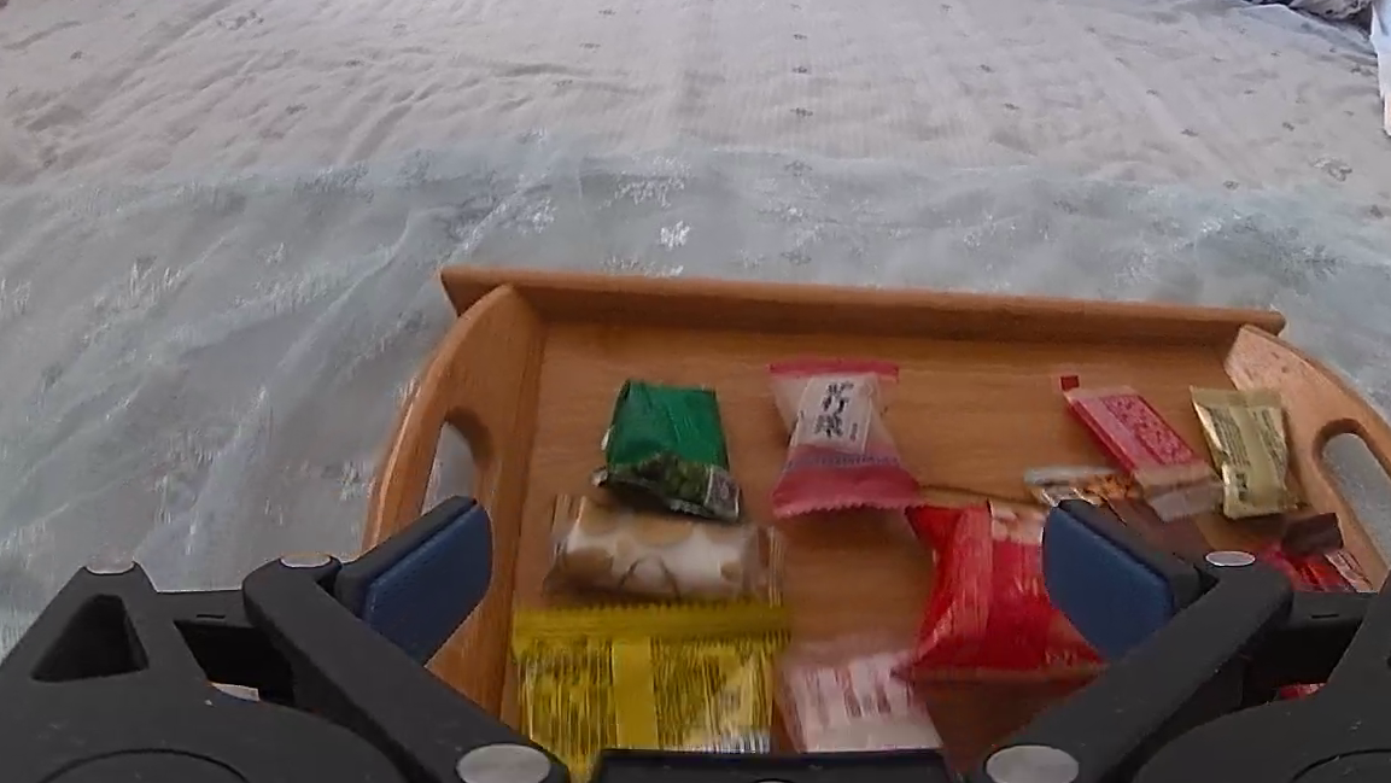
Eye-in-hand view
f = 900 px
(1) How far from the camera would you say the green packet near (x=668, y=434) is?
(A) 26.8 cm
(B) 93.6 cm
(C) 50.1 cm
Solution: A
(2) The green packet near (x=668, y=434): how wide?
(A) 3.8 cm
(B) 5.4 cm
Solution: A
